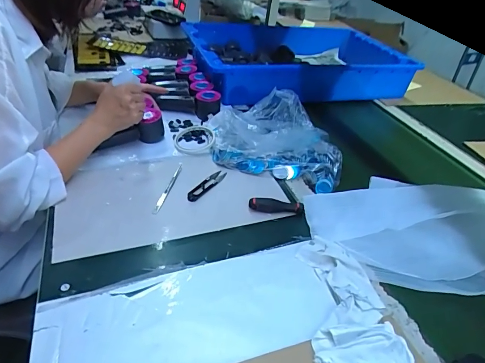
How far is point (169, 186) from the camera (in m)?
0.62
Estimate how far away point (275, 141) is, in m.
0.68
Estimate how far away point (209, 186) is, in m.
0.64
